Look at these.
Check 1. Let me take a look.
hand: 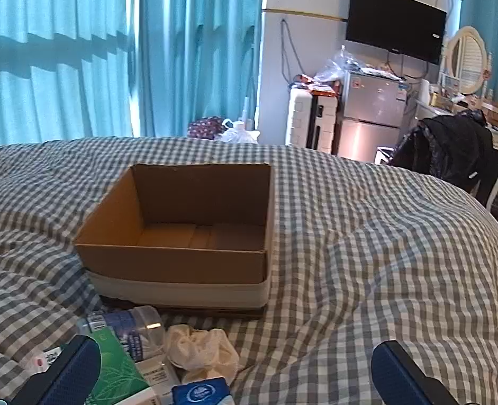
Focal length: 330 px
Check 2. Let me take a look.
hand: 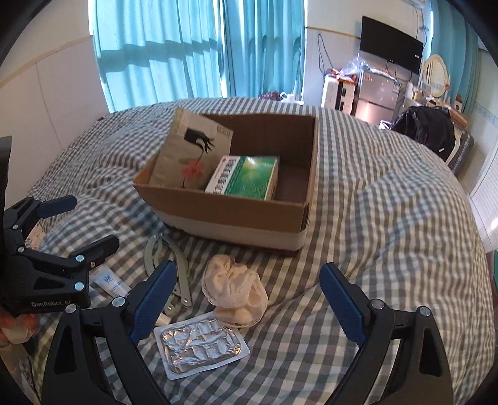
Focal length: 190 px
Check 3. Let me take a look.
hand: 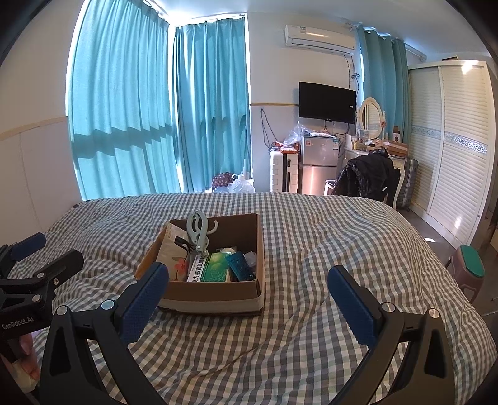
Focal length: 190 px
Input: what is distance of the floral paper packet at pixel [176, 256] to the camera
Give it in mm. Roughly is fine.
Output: 352
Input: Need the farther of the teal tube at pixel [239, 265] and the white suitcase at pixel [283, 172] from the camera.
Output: white suitcase
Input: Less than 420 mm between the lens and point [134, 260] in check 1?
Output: Yep
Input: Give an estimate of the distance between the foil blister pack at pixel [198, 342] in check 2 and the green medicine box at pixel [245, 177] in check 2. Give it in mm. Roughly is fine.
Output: 201
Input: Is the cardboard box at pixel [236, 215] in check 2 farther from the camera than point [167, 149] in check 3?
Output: Nope
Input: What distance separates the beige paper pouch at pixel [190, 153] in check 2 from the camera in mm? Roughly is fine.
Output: 248
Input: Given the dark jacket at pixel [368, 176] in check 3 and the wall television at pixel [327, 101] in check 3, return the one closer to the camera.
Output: dark jacket
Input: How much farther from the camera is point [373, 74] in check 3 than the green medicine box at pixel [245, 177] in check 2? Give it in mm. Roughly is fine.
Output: 1380
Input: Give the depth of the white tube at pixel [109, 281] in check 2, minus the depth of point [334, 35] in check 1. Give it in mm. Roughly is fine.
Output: -1836
